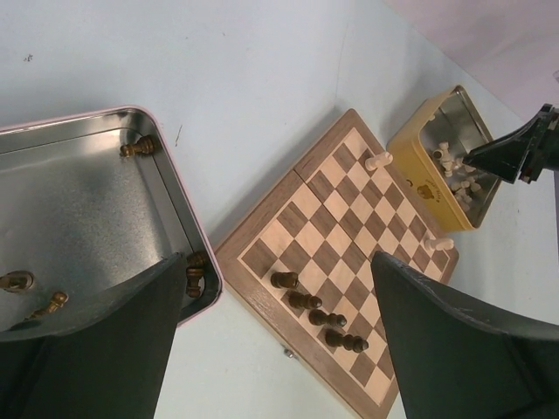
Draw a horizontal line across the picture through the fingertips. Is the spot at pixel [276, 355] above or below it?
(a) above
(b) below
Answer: b
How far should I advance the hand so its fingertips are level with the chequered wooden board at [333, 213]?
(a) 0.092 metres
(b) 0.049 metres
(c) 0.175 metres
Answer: c
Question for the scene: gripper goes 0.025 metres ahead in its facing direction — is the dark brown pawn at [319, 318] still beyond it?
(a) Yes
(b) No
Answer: a
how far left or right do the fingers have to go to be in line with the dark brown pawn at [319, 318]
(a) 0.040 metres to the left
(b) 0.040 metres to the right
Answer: b
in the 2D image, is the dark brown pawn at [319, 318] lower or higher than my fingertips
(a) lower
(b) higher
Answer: a
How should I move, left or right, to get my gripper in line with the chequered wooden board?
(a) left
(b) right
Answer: b
